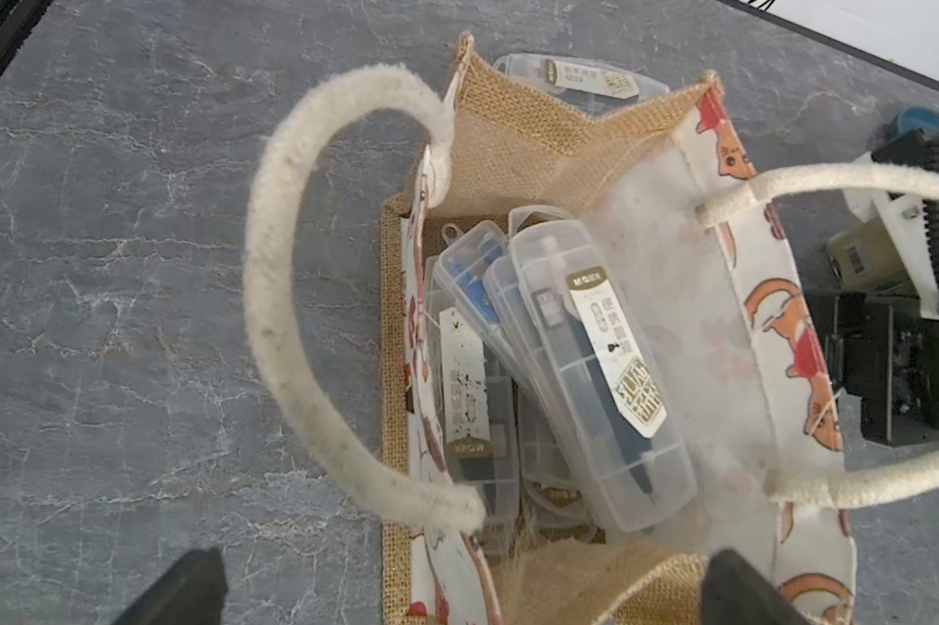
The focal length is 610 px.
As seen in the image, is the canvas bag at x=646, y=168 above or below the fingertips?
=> above
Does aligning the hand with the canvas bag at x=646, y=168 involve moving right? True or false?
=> true
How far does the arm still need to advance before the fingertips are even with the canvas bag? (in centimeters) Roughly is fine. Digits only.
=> 22
